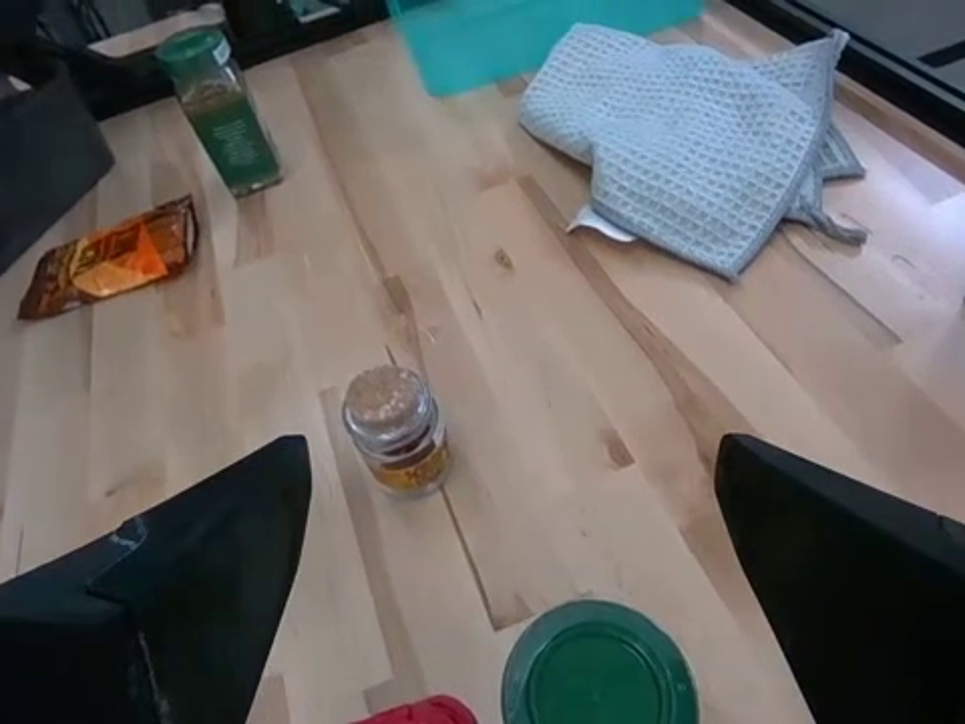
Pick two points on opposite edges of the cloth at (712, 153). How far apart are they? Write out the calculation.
Physical span ≈ 18.1 cm
Edge pixels: (556, 148), (855, 158)
Apparent span = sqrt((855 - 556)^2 + (158 - 148)^2) = 299 px
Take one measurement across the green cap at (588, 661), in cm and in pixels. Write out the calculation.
Physical span ≈ 4.1 cm
Edge pixels: (509, 661), (684, 661)
Apparent span = 684 - 509 = 175 px
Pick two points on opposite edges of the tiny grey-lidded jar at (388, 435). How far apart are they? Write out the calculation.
Physical span ≈ 3.8 cm
Edge pixels: (361, 451), (438, 409)
Apparent span = sqrt((438 - 361)^2 + (451 - 409)^2) = 88 px
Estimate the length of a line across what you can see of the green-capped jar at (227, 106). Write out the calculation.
Physical span ≈ 4.4 cm
Edge pixels: (192, 124), (250, 96)
Apparent span = sqrt((250 - 192)^2 + (124 - 96)^2) = 64 px
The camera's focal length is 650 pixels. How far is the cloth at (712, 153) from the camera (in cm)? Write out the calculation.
Distance from the camera = focal length * physical span / apparent span = 650 * 18.1 / 299 = 39.3 cm
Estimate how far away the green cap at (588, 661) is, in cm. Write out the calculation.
Distance from the camera = focal length * physical span / apparent span = 650 * 4.1 / 175 = 15.2 cm
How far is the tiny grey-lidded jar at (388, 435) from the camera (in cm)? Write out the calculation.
Distance from the camera = focal length * physical span / apparent span = 650 * 3.8 / 88 = 28.1 cm
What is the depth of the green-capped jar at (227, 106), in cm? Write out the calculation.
Distance from the camera = focal length * physical span / apparent span = 650 * 4.4 / 64 = 44.7 cm
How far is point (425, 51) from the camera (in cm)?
49.6
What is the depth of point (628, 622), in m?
0.16
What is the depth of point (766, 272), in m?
0.35
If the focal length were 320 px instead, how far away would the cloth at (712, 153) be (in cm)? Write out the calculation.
Distance from the camera = focal length * physical span / apparent span = 320 * 18.1 / 299 = 19.4 cm
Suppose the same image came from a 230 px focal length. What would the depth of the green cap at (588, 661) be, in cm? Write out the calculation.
Distance from the camera = focal length * physical span / apparent span = 230 * 4.1 / 175 = 5.4 cm
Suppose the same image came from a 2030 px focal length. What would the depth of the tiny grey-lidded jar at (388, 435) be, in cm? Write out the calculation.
Distance from the camera = focal length * physical span / apparent span = 2030 * 3.8 / 88 = 87.7 cm
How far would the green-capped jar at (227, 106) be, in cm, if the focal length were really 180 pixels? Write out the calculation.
Distance from the camera = focal length * physical span / apparent span = 180 * 4.4 / 64 = 12.4 cm
